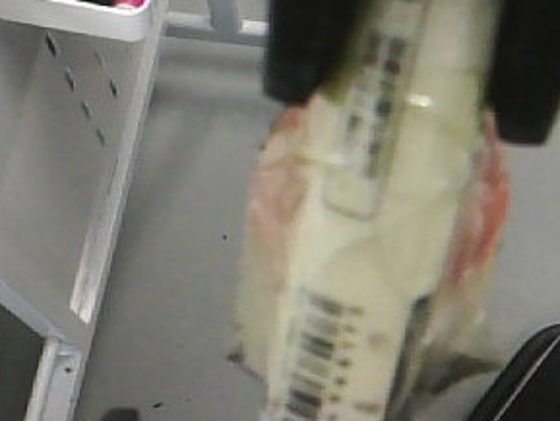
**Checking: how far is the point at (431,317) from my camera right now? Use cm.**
9.3 cm

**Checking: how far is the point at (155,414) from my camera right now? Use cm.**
105.7 cm

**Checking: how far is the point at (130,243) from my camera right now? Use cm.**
113.2 cm

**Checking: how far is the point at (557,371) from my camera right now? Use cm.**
92.0 cm

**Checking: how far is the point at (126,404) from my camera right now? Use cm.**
106.2 cm

